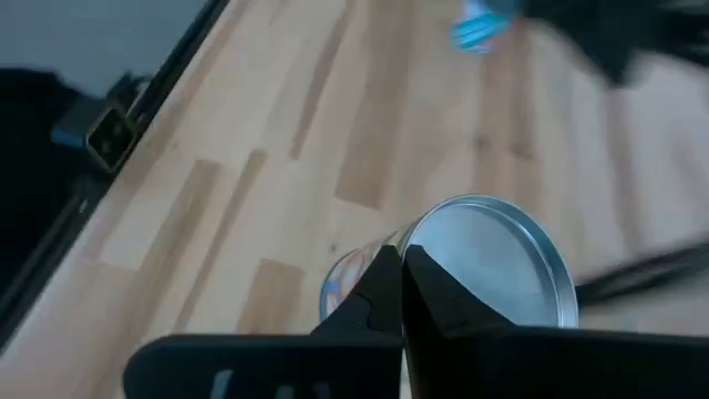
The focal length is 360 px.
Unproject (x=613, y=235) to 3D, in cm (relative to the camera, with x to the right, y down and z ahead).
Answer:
(27.0, 3.5, 37.7)

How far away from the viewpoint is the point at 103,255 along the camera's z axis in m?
0.278

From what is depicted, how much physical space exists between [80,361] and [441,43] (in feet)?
1.609

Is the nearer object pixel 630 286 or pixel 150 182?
pixel 630 286

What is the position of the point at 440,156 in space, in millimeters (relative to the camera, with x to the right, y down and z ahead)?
(88, -49, 383)

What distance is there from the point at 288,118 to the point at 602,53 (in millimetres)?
270

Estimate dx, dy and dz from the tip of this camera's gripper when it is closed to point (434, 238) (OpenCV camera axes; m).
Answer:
(0.017, -0.006, 0.018)

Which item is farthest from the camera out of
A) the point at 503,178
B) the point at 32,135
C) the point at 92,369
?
the point at 503,178

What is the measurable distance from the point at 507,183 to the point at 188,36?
0.382 metres

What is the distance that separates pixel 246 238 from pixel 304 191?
0.068 metres

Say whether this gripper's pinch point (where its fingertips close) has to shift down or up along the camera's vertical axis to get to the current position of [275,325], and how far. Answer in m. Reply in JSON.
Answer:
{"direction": "down", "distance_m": 0.076}

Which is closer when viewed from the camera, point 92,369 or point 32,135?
point 92,369

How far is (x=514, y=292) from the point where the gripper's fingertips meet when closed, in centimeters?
5.7

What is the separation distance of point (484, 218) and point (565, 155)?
1.136ft

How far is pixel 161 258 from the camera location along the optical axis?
0.285 metres

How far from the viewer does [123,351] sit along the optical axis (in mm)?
252

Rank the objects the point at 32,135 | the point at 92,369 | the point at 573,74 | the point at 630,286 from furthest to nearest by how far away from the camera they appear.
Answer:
the point at 573,74, the point at 32,135, the point at 92,369, the point at 630,286

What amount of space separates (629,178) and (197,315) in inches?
18.84

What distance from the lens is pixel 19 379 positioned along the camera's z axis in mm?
235

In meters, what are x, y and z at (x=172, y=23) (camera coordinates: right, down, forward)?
(-0.206, -0.199, 0.396)

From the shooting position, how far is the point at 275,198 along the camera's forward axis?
0.327 meters

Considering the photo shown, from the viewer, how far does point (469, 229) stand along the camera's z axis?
13.4 centimetres

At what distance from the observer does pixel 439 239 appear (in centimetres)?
12.8

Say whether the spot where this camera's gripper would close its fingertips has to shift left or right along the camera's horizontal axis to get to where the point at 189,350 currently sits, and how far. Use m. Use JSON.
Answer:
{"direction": "left", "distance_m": 0.026}

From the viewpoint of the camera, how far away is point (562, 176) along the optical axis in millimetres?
401

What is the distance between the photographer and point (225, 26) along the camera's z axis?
0.413m

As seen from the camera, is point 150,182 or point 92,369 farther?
point 150,182
